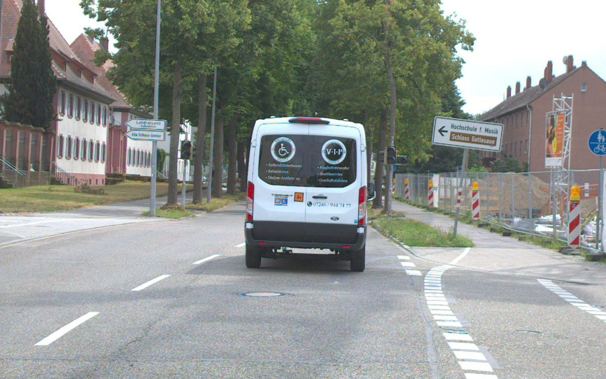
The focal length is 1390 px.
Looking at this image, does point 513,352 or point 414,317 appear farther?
point 414,317

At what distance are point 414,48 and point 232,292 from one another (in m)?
42.8

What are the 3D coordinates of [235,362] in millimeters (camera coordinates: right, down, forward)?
(-553, 1409, 11368)

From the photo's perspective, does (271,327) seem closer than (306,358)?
No

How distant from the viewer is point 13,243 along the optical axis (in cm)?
2836

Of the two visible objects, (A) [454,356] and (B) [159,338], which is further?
(B) [159,338]

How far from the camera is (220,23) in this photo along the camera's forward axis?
50.3m

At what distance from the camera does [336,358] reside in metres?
11.6

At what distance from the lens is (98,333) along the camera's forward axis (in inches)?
516

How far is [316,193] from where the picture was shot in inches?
857

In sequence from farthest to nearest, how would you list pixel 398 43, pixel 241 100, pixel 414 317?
pixel 241 100, pixel 398 43, pixel 414 317

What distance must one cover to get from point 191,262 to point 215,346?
1228 centimetres

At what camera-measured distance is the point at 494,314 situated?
52.8 ft

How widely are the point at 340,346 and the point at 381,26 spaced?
49407 mm

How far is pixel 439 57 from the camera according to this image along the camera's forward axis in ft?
218

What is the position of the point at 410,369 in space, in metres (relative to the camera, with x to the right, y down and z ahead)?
(0.86, 1.44, 11.10)

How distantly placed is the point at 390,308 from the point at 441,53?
149 feet

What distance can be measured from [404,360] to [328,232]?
33.1ft

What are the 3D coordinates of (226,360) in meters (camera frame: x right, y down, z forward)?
(-0.63, 1.40, 11.36)

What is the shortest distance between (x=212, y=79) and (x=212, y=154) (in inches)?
136

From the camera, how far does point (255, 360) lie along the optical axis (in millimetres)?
11359

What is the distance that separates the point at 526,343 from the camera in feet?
43.7

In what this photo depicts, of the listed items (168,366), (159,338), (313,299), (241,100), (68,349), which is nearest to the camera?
(168,366)
